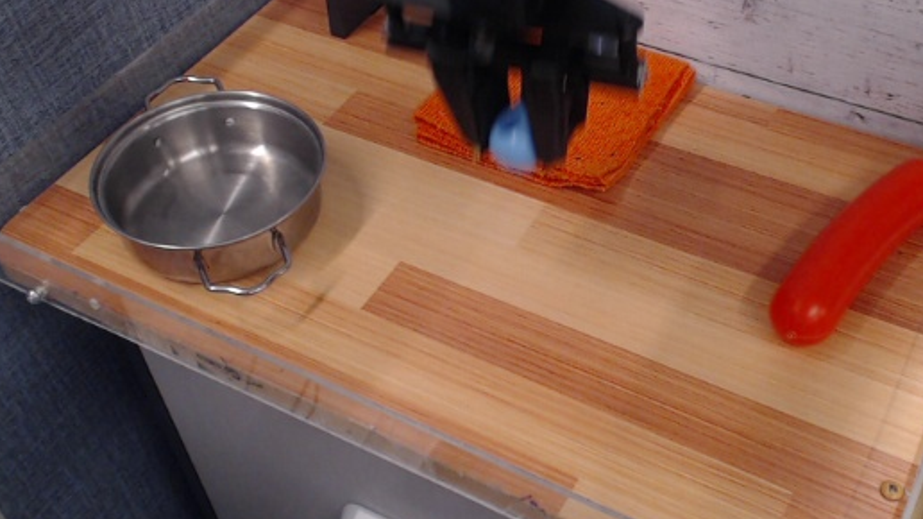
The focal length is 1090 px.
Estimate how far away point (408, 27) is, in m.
0.40
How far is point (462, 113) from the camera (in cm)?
41.0
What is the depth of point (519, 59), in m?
0.39
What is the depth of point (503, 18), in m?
0.37
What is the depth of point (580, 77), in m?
0.38
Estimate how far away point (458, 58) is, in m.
0.39
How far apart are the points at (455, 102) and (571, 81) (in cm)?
5.2
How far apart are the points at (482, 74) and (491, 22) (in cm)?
4.4
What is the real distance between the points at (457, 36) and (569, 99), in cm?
4.8
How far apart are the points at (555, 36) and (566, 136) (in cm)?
4.0
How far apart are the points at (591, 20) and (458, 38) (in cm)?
5.6
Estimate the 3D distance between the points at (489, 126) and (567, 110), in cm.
5.0
